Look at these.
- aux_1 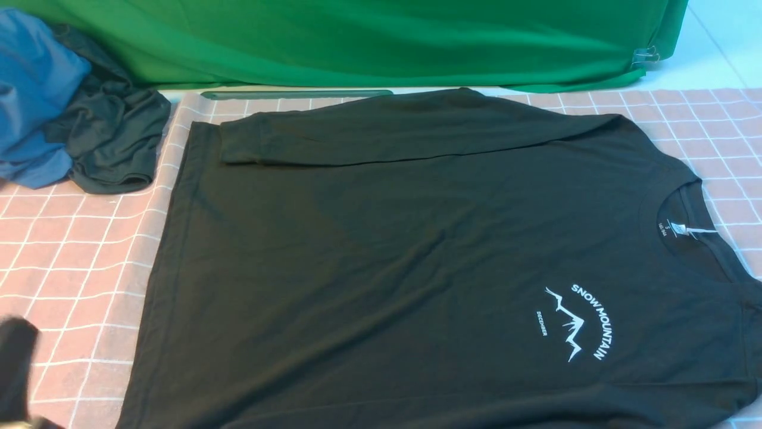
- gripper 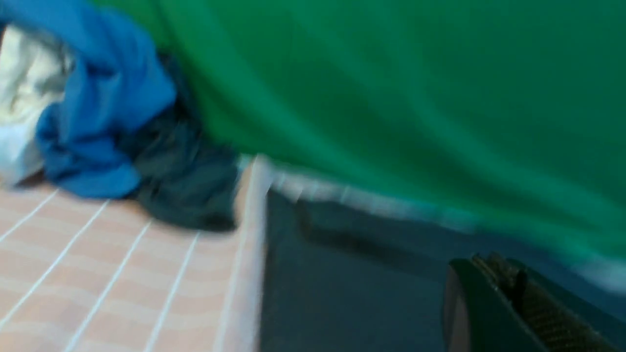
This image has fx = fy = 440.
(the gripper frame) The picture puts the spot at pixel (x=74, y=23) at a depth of 45.3 centimeters.
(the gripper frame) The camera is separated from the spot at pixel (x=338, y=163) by 67.9 centimeters.
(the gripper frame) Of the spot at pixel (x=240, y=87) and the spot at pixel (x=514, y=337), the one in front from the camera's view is the spot at pixel (x=514, y=337).
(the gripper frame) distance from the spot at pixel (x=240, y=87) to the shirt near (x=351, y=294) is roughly 34.1 centimeters
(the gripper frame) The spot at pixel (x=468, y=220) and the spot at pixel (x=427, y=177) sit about 9.9 centimeters from each other.
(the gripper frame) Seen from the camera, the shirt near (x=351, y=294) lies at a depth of 44.3 centimeters.
